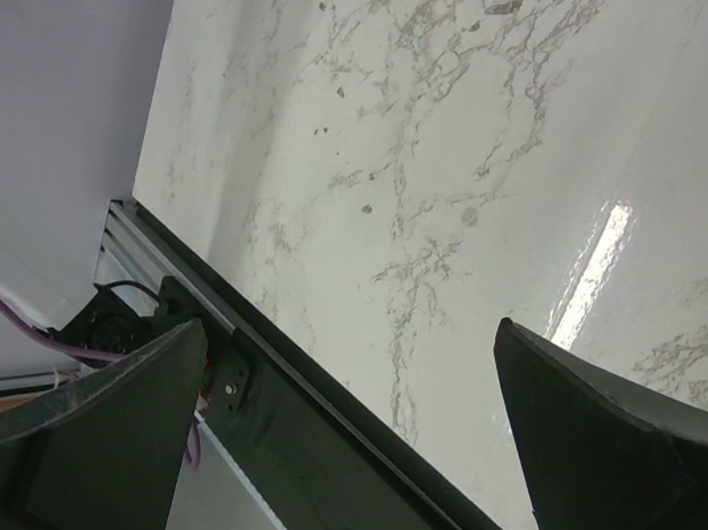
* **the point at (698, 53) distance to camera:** 254 millimeters
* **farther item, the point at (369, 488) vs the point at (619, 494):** The point at (369, 488)
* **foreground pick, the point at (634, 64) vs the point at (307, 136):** The point at (634, 64)
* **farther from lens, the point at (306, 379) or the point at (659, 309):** The point at (306, 379)
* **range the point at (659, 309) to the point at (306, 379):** 291 millimeters
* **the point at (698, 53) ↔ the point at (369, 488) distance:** 348 millimeters
